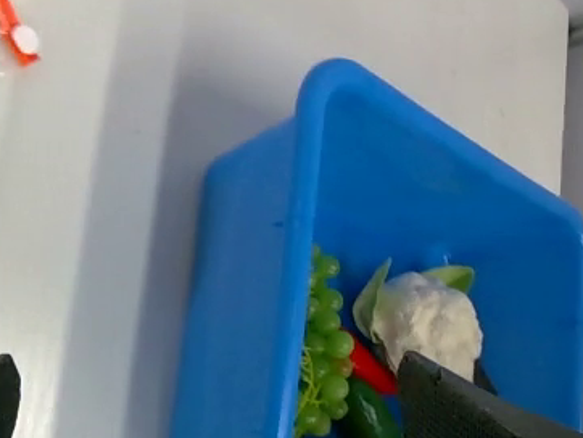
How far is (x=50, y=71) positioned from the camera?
0.360m

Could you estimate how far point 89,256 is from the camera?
36.4 cm

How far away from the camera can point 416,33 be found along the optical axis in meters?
0.671

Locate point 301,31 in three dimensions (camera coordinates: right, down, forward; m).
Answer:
(0.006, -0.151, 0.534)

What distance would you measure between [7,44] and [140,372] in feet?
0.683

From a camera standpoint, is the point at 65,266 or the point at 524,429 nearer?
the point at 524,429

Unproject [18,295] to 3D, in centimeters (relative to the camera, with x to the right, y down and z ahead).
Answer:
(-15.2, 4.2, 32.8)

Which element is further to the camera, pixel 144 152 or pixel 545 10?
pixel 545 10

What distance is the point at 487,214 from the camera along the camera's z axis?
56.0 centimetres

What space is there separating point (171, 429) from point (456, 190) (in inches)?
11.21

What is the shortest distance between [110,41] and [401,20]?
0.348 metres

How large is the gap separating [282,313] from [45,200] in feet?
0.494

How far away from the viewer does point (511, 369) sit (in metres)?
0.604

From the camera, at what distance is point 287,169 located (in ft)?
1.148

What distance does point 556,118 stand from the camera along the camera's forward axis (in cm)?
93.0

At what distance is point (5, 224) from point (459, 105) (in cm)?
53.2

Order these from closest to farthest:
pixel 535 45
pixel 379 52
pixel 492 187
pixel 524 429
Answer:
pixel 524 429 < pixel 492 187 < pixel 379 52 < pixel 535 45

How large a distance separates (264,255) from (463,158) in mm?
179

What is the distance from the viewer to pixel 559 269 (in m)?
0.604

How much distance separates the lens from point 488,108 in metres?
0.777

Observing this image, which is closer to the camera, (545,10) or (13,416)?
(13,416)

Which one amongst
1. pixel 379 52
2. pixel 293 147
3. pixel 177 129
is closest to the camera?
pixel 293 147

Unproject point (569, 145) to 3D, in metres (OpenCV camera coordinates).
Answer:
(0.412, -0.106, 1.015)
